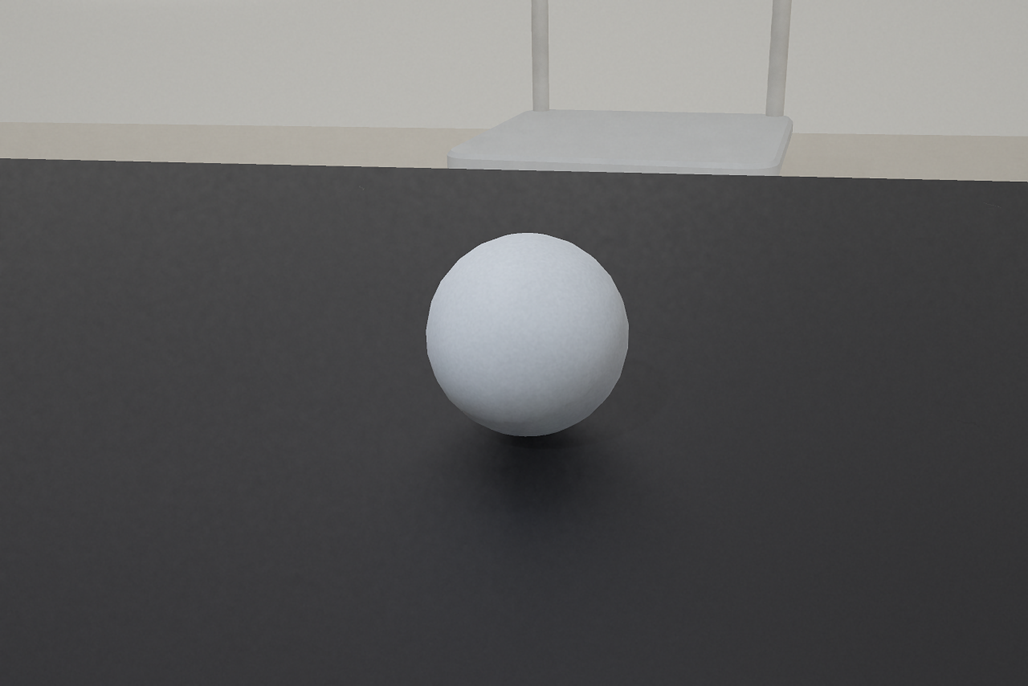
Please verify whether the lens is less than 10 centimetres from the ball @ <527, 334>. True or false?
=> False.
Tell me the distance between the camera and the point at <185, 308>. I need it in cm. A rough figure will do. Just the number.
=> 30
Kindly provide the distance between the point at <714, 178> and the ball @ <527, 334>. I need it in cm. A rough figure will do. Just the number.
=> 29
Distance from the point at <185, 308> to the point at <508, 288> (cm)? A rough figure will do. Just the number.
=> 15
